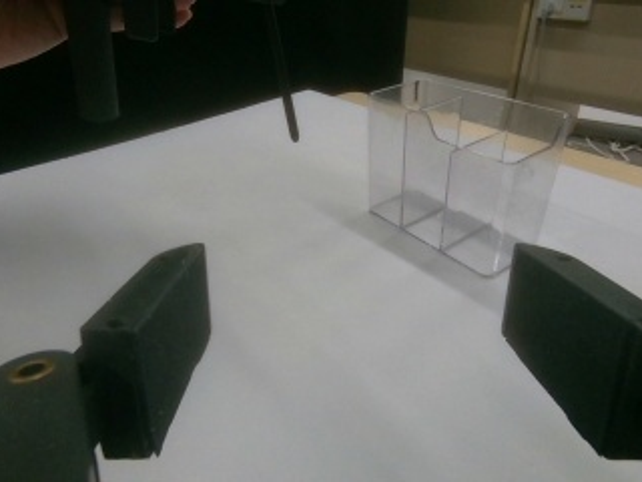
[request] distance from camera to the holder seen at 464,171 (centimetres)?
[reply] About 27.9 centimetres from the camera.
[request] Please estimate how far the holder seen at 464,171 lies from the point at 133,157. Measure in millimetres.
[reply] About 388 millimetres, straight-line.
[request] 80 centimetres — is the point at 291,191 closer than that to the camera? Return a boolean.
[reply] True
